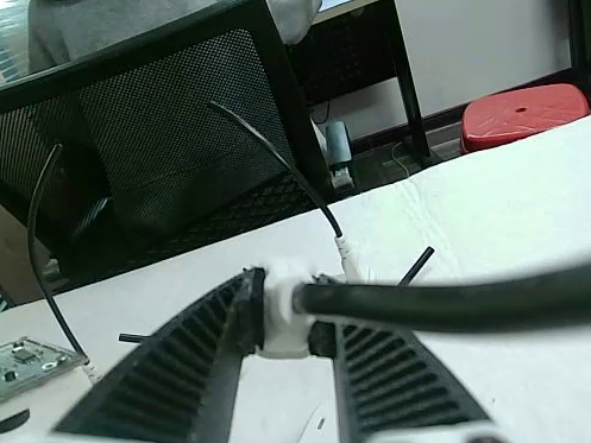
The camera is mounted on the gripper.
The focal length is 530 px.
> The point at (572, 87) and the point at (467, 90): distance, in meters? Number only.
0.769
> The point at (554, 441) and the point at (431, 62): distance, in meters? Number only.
1.741
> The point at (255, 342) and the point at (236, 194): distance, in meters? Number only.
0.644
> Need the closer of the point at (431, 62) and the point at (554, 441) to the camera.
point at (554, 441)
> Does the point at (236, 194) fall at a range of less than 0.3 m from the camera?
no
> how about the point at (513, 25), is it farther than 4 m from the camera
no
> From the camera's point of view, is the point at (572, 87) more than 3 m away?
no
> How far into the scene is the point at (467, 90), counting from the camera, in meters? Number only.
1.878
